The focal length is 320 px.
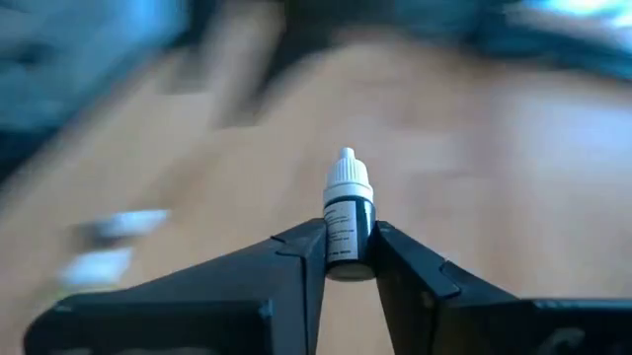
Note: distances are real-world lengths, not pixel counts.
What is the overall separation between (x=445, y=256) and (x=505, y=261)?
1.65 inches

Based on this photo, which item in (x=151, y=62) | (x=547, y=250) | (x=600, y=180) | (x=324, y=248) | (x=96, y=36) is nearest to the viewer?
(x=324, y=248)

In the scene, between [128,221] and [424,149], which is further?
[424,149]

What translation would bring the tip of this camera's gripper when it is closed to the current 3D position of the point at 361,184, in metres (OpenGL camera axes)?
(0.004, 0.016, -0.005)

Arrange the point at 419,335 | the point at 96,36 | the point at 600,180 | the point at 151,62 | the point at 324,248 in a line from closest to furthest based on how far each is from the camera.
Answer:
the point at 419,335 → the point at 324,248 → the point at 600,180 → the point at 151,62 → the point at 96,36

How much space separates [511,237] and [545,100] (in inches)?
6.94

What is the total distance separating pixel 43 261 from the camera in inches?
8.87

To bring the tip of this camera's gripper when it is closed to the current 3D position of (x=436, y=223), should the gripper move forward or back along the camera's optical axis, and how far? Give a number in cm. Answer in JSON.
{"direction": "forward", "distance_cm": 13.6}

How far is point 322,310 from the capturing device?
208 millimetres

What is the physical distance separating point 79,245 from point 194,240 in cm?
8.4

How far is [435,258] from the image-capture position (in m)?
0.076

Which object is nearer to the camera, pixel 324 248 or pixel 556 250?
pixel 324 248

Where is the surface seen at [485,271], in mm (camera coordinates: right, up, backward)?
(115, -65, -224)

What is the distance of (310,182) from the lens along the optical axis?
26.5 cm

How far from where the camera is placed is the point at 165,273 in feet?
0.723

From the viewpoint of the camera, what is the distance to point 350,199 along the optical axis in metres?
0.105

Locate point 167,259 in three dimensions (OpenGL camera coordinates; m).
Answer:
(-0.110, -0.058, -0.227)

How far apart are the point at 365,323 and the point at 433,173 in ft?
0.449

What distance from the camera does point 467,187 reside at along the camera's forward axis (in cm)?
26.4

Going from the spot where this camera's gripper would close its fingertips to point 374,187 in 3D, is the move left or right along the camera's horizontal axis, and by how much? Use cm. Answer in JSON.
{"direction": "right", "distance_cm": 3.3}

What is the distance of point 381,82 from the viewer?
34.0 cm

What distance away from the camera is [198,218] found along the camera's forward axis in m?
0.246

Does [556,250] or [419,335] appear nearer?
[419,335]

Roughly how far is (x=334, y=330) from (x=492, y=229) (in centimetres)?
14.1

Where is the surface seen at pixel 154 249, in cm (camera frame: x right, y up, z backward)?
(-12.1, -5.2, -23.1)

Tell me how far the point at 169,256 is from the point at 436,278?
21.3 cm

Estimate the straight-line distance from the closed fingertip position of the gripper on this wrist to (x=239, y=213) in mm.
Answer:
158
